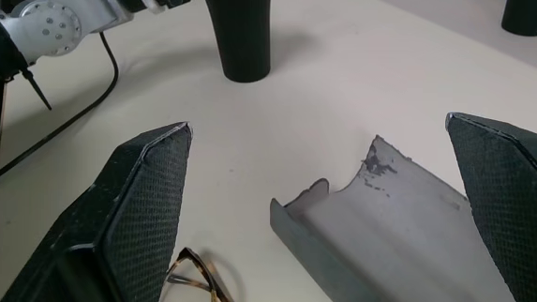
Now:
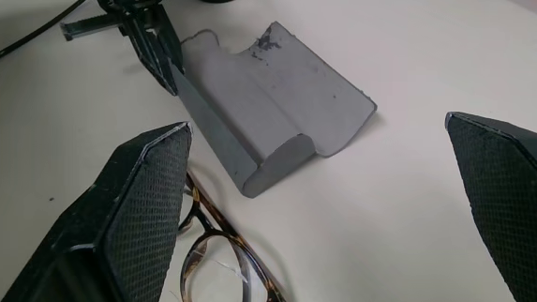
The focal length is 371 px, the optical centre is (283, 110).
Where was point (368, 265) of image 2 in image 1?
out of view
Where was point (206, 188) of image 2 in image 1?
[226, 283]
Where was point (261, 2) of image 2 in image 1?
[288, 81]
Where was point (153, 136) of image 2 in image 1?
on the gripper
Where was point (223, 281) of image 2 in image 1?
out of view
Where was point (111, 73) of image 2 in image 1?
hidden
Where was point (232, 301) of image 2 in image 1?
out of view
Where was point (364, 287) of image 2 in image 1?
out of view
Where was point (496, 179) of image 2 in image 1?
on the gripper
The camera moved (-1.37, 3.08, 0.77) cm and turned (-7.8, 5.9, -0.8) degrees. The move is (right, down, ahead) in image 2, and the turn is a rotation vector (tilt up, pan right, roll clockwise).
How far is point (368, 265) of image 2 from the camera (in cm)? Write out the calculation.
Match in image 1: out of view, so can't triangulate
Depth ≈ 21.7 cm
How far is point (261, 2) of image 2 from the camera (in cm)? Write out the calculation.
Match in image 1: (288, 81)
Lens distortion: small
Corrected for the turn = (288, 81) rotated by (7.8, -5.9, 0.8) degrees = (250, 29)
Parallax in y = 29 − 2 = 27 px
Pixels from centre = 29 − 110 = -81 px
Depth = (focal length × move down − pixels from centre × move ahead) ÷ parallax = (371 × 3.08 − (-81) × 0.77) ÷ 27 = (1142.68 − (-62.37)) ÷ 27 = 1205.05 ÷ 27 = 44.6 cm
